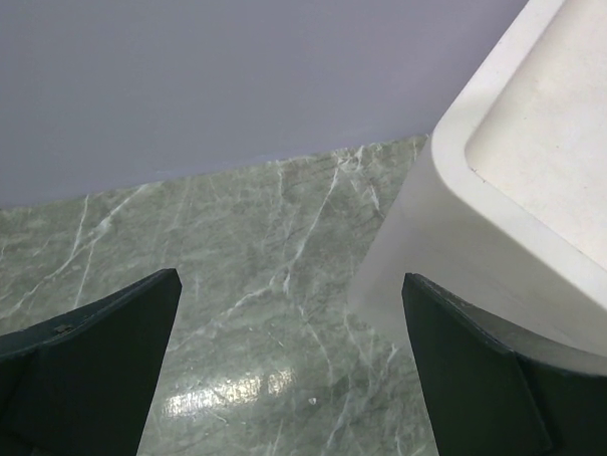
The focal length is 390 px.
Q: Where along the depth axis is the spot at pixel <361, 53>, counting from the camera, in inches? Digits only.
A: 14.4
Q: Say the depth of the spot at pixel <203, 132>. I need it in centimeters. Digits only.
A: 41.5
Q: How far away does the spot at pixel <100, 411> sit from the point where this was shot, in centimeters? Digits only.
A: 9.4
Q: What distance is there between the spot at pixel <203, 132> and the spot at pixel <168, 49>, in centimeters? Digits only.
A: 10.5
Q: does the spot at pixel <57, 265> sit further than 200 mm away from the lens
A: Yes
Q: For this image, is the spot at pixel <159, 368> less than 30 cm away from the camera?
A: Yes
